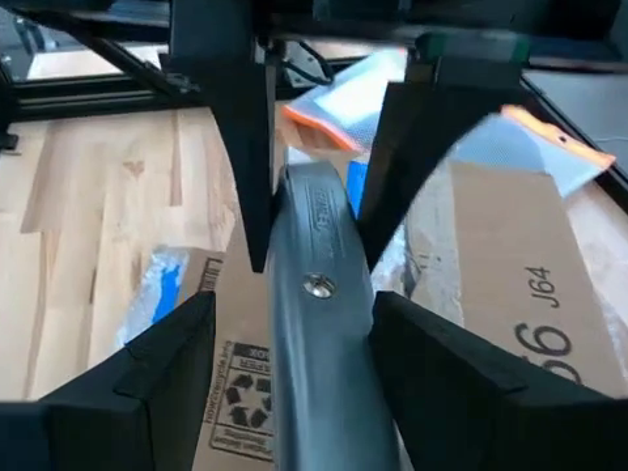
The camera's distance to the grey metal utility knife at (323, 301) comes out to 112 mm.
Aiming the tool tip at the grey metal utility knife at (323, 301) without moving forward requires 8 mm to the right and 0 mm up.
